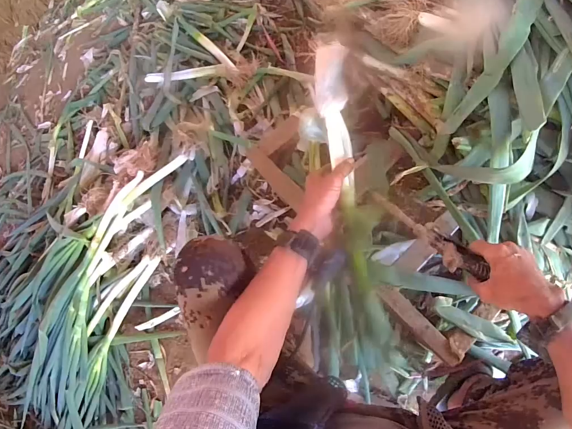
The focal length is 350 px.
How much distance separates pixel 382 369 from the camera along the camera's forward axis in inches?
31.33

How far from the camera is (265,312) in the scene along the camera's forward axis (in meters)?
0.403

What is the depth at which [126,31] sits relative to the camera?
1279 mm

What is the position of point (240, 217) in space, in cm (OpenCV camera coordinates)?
(-12.7, 0.8, 96.3)

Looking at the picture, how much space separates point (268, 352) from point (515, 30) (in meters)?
0.513

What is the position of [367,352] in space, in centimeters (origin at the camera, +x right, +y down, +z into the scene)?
(19.3, 35.1, 81.0)

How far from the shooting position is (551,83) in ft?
1.072

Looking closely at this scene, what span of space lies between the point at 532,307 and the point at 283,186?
0.473 m

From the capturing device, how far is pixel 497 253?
0.387 meters

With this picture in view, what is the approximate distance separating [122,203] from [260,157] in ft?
1.502

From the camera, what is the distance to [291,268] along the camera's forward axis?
455mm

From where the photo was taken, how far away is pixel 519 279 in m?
0.357

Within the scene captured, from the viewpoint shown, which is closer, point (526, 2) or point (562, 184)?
point (526, 2)

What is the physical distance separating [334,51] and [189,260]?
40.9 centimetres

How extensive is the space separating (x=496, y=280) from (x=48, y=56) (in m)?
2.029

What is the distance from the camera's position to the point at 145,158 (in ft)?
3.114

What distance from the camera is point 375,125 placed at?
0.971m

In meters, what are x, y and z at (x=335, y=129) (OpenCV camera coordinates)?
(0.082, -0.143, 0.568)

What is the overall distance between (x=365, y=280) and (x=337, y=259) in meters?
0.063
